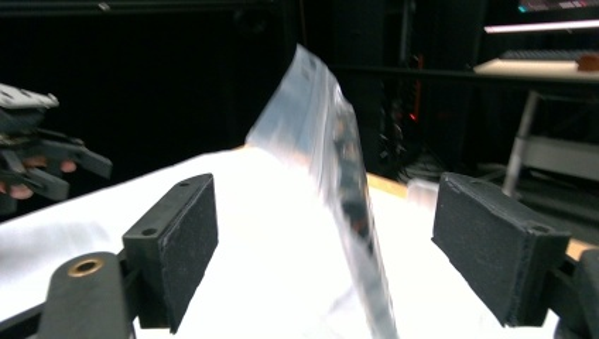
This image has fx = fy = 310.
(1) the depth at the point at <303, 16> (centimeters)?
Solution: Its depth is about 144.5 cm.
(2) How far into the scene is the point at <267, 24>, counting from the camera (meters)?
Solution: Maybe 1.497 m.
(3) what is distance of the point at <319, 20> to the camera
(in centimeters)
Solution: Around 150.3 cm.
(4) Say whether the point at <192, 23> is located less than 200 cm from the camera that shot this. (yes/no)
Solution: Yes.
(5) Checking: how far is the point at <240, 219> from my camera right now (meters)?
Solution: Around 0.466 m.
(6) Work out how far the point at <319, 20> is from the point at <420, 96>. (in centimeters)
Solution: The distance is about 90.1 cm.
